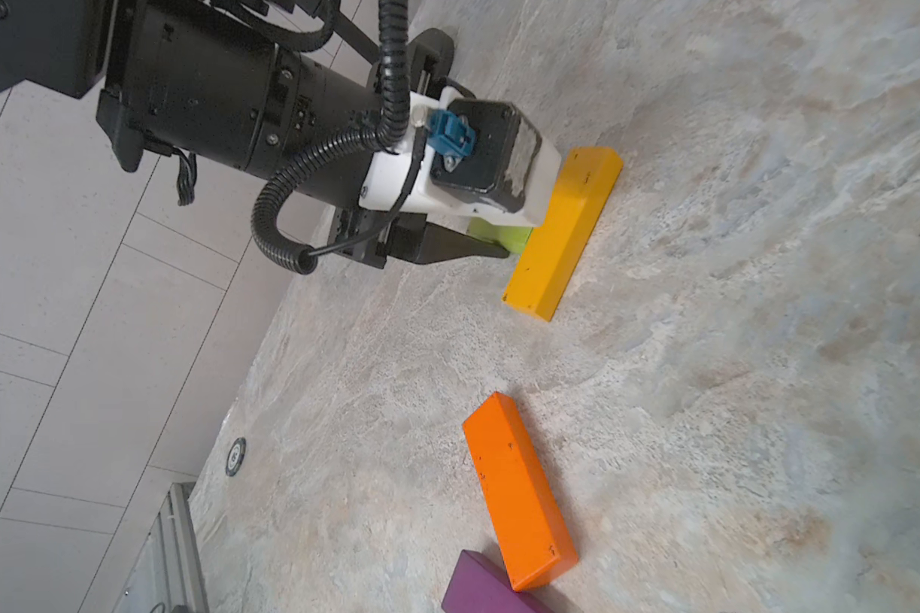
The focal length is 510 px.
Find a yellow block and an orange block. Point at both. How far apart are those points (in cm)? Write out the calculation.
Yellow block: at (590, 168), depth ≈ 28.1 cm
Orange block: at (530, 529), depth ≈ 23.0 cm
Difference in the image plane ≈ 17.4 cm
Depth difference = 28.1 - 23.0 = 5.1 cm
Total distance = sqrt(difference in the image plane^2 + depth difference^2) = sqrt(17.4^2 + 5.1^2) = 18.1 cm
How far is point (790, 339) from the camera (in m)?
0.19
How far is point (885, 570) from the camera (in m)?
0.15
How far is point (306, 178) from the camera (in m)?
0.26
